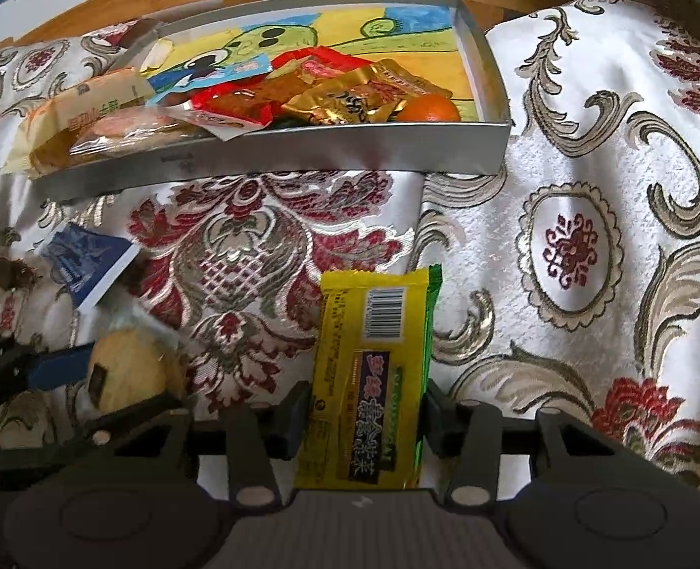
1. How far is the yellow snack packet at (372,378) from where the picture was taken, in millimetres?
124 millimeters
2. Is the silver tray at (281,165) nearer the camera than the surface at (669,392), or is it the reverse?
the surface at (669,392)
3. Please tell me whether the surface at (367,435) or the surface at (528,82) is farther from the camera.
the surface at (528,82)
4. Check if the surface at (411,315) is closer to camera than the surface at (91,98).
yes
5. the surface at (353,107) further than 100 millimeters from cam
yes
